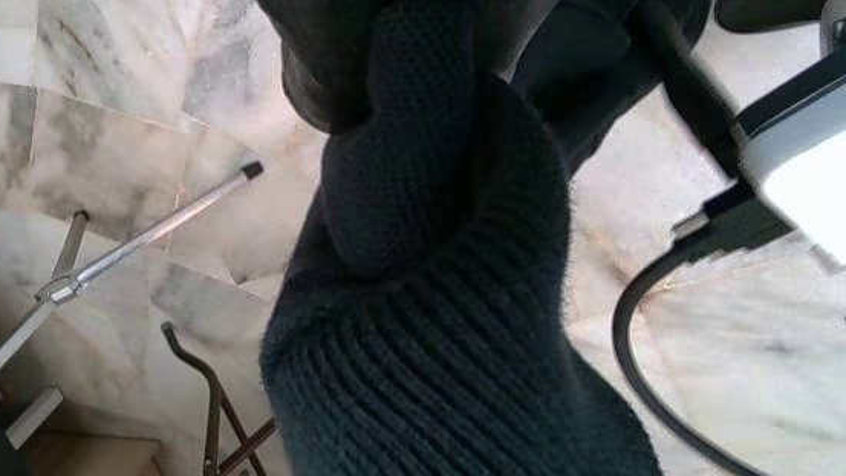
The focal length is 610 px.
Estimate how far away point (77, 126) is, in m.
1.138
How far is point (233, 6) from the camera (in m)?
0.941
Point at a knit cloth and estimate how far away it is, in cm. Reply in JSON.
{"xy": [433, 394], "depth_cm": 5.4}
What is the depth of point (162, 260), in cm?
122.4
